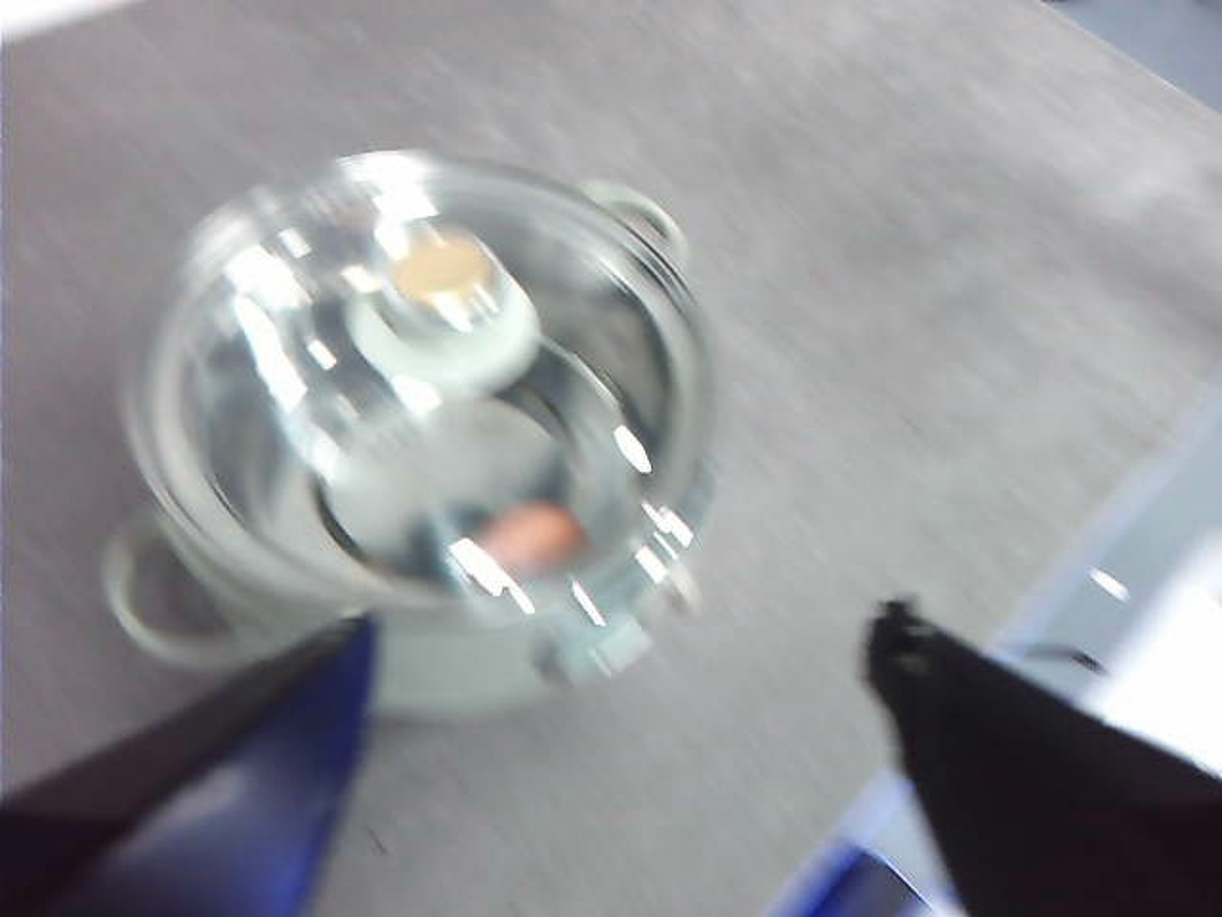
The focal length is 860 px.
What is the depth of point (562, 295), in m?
0.452
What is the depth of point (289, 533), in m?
0.382
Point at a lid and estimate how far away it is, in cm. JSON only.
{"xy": [413, 323], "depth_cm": 31.9}
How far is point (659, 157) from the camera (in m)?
0.666
